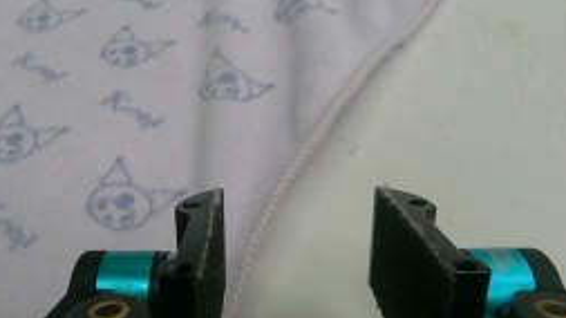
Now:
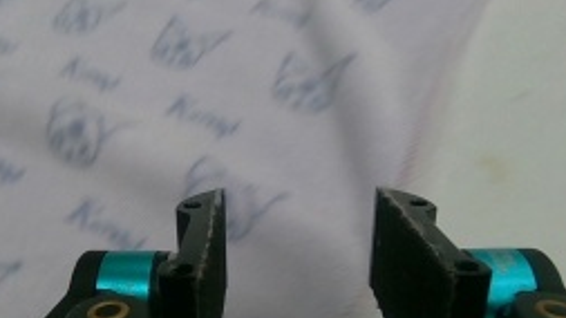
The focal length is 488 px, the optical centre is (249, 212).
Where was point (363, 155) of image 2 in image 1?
[416, 23]
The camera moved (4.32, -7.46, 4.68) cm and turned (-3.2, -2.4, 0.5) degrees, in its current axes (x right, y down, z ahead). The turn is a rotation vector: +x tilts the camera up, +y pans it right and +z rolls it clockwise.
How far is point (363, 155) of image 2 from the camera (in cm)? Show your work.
Match in image 1: (416, 23)
Lens distortion: small
Corrected for the turn = (416, 23) rotated by (3.2, 2.4, -0.5) degrees = (442, -14)
Parallax in y = -14 - 155 = -169 px
Pixels from centre = -14 - 212 = -226 px
Depth = (focal length · move down - pixels from centre · move ahead) / parallax = (488 · (-7.46) - (-226) · 4.68) / (-169) = (-3640.48 - (-1057.68)) / (-169) = -2582.8 / (-169) = 15.3 cm
